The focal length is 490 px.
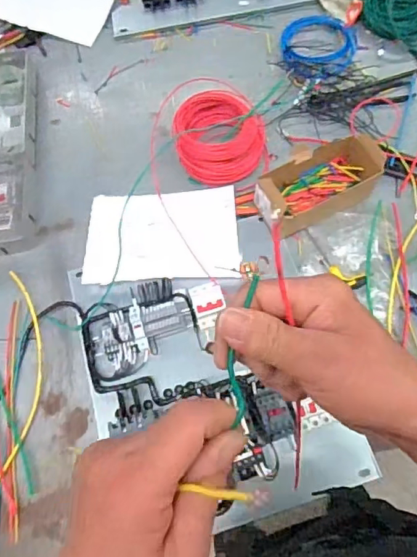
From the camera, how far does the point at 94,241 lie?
947mm

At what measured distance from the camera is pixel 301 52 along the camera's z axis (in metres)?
1.100

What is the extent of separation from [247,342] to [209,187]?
76.3 cm

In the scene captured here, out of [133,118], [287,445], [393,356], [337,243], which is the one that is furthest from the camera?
[133,118]

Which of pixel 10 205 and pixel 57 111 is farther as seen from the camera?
pixel 57 111

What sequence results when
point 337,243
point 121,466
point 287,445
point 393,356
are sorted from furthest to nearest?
point 337,243, point 287,445, point 393,356, point 121,466

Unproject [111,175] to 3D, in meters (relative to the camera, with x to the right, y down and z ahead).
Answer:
(-0.213, -0.228, 1.071)

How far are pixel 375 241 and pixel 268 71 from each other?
1.629ft

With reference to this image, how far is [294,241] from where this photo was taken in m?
0.956

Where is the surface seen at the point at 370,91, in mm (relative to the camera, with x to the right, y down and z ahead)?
(359, -414, 1059)

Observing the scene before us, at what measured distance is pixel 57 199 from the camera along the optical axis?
104.6cm

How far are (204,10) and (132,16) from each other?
18.2cm

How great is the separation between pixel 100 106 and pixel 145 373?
628 millimetres

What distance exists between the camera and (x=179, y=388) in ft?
2.832

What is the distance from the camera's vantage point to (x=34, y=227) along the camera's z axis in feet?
3.262

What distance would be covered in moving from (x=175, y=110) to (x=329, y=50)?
1.311 ft

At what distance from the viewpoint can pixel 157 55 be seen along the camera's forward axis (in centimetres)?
113.6

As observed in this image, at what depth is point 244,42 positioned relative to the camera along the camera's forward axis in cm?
115.6

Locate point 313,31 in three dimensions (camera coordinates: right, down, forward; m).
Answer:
(0.248, -0.580, 1.115)

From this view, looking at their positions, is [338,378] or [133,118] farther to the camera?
[133,118]

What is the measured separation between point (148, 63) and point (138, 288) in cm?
57.0

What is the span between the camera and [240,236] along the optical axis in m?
0.952

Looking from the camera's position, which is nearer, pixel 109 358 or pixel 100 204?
pixel 109 358
